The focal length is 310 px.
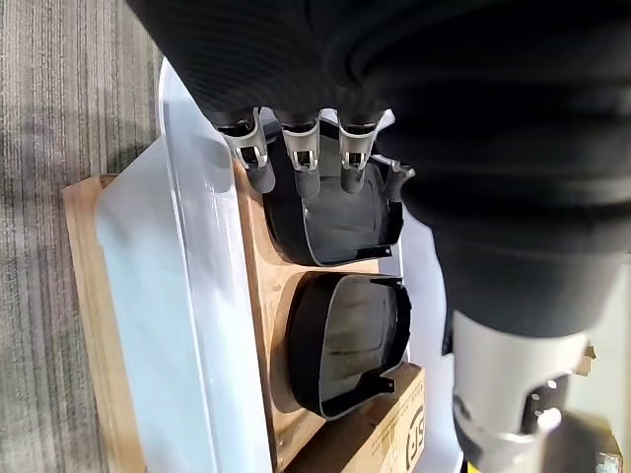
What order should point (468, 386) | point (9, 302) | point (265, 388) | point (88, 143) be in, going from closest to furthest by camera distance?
point (468, 386) → point (265, 388) → point (9, 302) → point (88, 143)

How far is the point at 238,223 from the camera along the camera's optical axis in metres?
0.17

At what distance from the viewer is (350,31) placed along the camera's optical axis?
0.05m

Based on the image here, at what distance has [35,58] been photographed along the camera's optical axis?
0.48 meters

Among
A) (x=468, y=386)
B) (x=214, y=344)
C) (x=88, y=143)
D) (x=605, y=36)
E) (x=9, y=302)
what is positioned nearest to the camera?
(x=605, y=36)

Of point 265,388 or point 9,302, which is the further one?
point 9,302

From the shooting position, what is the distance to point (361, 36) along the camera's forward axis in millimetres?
52

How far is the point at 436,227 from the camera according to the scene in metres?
0.06

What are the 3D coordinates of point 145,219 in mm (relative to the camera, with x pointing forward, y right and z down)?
(257, -147, -29)

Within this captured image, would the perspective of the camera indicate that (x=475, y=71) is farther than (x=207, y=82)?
No

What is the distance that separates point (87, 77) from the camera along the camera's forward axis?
532 mm

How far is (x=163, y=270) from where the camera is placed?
0.783ft

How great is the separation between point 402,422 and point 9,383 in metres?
0.56

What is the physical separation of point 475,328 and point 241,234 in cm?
13.0

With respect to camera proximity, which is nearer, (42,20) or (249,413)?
(249,413)

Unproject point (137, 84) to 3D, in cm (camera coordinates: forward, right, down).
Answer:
(59.2, -35.4, -32.6)

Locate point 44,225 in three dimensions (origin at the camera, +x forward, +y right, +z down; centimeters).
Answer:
(48.3, -43.4, -4.6)

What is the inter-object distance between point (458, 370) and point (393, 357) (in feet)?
1.26

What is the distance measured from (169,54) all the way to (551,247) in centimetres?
8.9

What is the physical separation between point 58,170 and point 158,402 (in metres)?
0.45

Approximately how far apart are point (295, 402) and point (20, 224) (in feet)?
1.62

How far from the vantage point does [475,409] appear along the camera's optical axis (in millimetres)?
72

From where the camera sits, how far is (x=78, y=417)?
0.51 m
